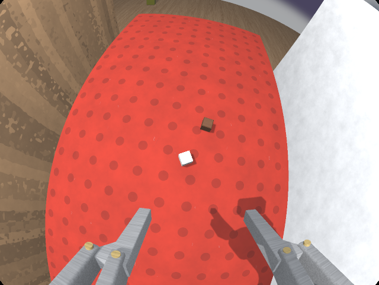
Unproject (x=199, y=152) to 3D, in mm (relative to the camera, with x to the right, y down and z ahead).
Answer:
(22, 24, 330)

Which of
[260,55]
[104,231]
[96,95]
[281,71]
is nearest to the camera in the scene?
[104,231]

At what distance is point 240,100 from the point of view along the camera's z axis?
39.3cm

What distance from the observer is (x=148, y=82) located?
37.6 cm

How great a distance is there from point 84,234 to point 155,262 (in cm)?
17.9

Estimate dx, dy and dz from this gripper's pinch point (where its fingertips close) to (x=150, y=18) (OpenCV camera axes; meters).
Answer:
(-0.199, -0.659, 0.417)

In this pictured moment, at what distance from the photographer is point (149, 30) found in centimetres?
46.8

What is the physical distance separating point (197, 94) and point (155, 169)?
22.3 centimetres

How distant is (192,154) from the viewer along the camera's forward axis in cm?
32.8

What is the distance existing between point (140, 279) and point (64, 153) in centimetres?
36.7

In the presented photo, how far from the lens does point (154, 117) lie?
0.34 m

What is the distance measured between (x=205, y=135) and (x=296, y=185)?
50.5 centimetres

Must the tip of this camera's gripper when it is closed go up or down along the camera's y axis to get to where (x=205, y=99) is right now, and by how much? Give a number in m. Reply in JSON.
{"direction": "up", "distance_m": 0.169}

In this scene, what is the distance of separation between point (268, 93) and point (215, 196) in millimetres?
371

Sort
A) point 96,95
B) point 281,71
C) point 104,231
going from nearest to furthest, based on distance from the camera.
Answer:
point 104,231 → point 96,95 → point 281,71

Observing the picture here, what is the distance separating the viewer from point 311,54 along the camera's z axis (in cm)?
42.5

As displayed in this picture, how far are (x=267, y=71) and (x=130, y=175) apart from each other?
58.4 cm

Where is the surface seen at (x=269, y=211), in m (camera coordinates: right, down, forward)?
(0.204, 0.174, 0.303)

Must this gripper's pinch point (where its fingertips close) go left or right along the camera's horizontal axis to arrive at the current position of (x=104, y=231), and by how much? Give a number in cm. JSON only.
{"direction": "left", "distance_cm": 19.8}

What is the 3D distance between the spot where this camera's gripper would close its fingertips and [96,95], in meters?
0.42

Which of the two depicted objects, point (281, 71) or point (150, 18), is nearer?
point (150, 18)

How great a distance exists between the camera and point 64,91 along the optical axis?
0.40 metres

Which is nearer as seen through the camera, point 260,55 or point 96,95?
point 96,95

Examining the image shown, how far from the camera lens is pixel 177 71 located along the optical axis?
0.40 meters

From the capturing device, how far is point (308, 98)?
19.08 inches

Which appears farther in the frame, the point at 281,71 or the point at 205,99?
the point at 281,71

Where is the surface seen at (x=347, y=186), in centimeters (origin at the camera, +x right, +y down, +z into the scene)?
(49.7, 13.7, 24.7)
